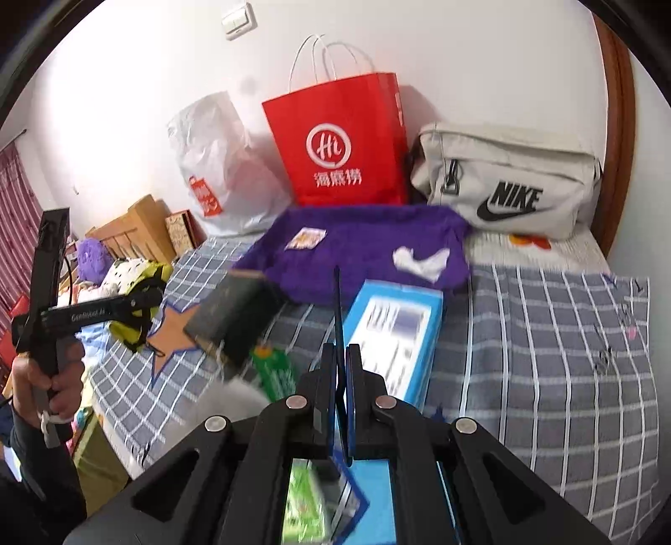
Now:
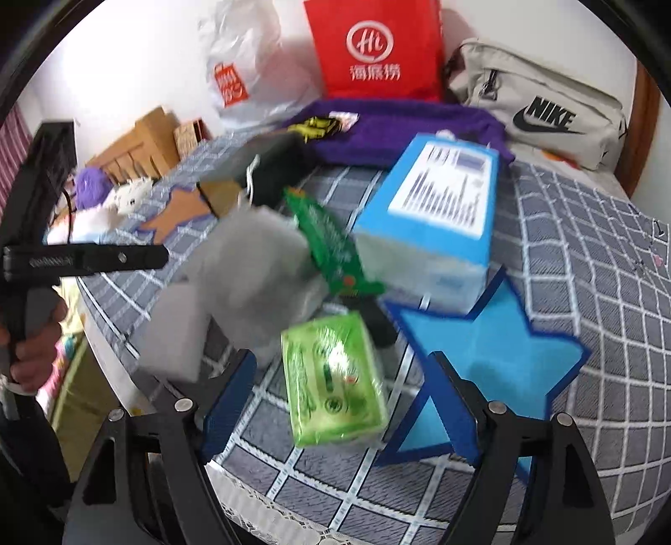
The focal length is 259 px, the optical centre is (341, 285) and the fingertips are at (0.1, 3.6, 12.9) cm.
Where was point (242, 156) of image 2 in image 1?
[216, 304]
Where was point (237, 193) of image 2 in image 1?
[214, 349]
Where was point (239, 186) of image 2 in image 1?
[215, 344]
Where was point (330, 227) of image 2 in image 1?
[291, 383]
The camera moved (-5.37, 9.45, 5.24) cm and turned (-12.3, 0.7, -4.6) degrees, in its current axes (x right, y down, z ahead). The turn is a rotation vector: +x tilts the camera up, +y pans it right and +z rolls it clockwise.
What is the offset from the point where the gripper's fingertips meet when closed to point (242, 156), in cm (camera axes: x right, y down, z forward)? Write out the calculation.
In image 1: (216, 304)
Lens distortion: too large to triangulate
Estimated depth: about 24.9 cm
Right of the camera: about -11.0 cm
Down from the camera: about -14.4 cm
Offset = (right, down, depth) - fingertips = (-11.0, -14.4, 24.9) - (0.1, 3.6, 12.9) = (-11.1, -18.0, 12.0) cm
Between the fingers? no
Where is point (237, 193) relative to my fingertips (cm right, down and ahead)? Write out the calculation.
In image 1: (214, 349)
Lens distortion: too large to triangulate
Estimated depth: about 23.1 cm
Right of the camera: about -10.3 cm
Down from the camera: about -9.2 cm
Offset = (right, down, depth) - fingertips = (-10.3, -9.2, 23.1) - (0.1, 3.6, 12.9) = (-10.4, -12.8, 10.2) cm
Between the fingers? no
